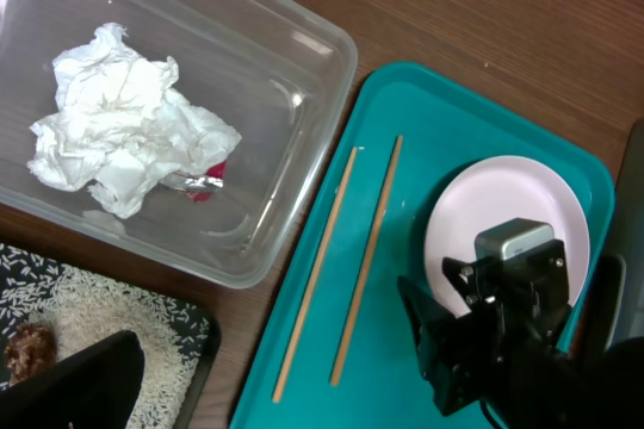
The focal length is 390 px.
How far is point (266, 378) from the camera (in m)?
0.34
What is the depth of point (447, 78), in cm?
38.7
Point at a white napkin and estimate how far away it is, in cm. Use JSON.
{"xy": [128, 135], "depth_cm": 27.2}
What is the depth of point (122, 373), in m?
0.09
